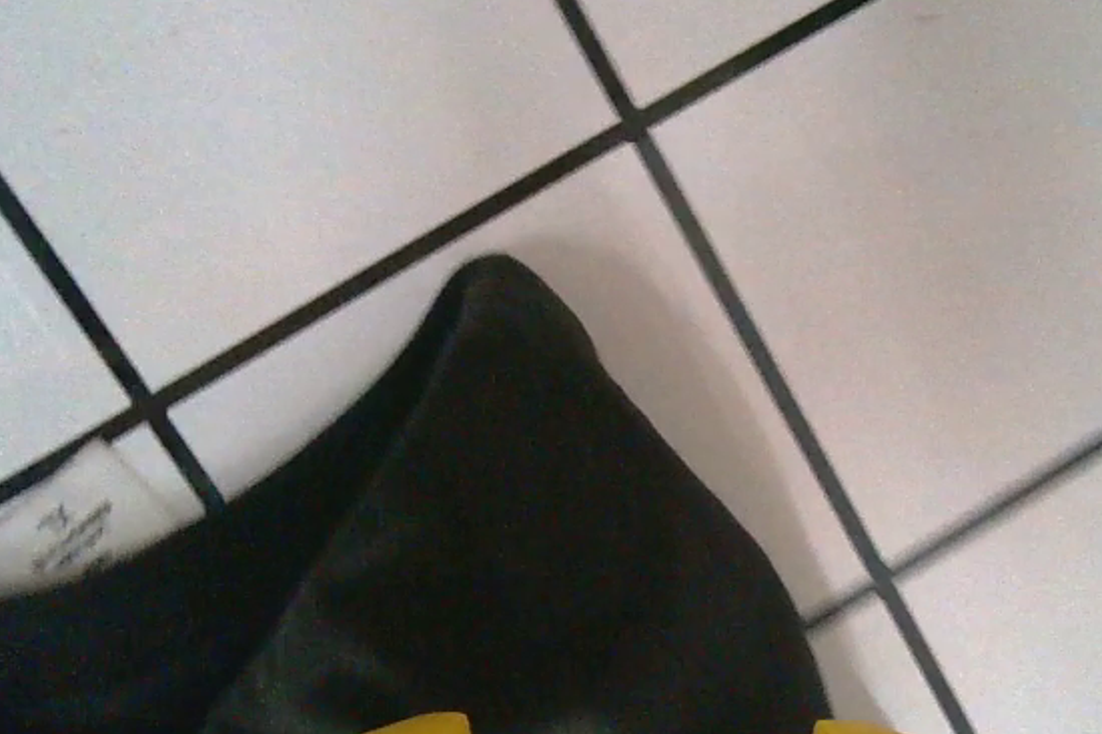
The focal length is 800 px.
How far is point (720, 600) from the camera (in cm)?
14.9
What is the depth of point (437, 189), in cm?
14.1
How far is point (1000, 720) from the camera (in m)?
0.167
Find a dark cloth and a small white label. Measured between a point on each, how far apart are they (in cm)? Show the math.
Dark cloth: pixel (493, 548), depth ≈ 14.3 cm
Small white label: pixel (93, 514), depth ≈ 14.1 cm
Difference in the image plane ≈ 7.2 cm
Depth difference = 14.3 - 14.1 = 0.2 cm
Total distance = √(difference in the image plane² + depth difference²) = √(7.2² + 0.2²) = 7.2 cm
